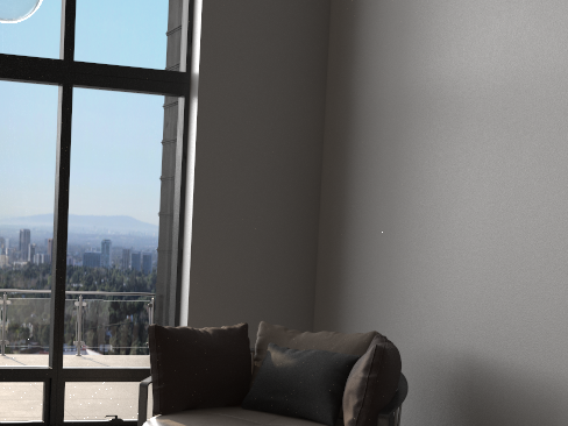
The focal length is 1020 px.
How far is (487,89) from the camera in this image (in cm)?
565

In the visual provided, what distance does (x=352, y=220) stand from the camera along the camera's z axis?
689 cm

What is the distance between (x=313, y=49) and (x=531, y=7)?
7.21 ft

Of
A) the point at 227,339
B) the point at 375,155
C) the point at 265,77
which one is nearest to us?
the point at 227,339

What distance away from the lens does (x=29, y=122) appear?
6.73m

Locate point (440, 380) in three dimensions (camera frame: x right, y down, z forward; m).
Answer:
(0.88, 0.95, 5.83)

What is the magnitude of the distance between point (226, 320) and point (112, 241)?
960mm

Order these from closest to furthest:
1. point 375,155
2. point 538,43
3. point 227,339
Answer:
point 538,43 < point 227,339 < point 375,155

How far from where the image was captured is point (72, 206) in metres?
6.84

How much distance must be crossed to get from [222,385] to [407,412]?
1154 mm

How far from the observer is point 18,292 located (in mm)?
6673

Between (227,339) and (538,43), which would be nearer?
(538,43)

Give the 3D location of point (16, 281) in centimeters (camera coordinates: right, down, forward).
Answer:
(-178, 45, 667)

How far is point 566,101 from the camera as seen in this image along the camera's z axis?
508cm

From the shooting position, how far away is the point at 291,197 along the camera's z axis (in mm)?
7233

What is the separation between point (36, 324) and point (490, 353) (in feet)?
9.93

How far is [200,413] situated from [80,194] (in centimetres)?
204

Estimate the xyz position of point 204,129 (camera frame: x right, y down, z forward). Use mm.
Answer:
(-544, -559, 6964)

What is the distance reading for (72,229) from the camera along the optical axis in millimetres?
6839

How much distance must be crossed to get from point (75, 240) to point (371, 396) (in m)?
2.69

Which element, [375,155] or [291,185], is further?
[291,185]

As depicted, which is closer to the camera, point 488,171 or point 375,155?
point 488,171

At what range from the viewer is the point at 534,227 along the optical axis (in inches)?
205
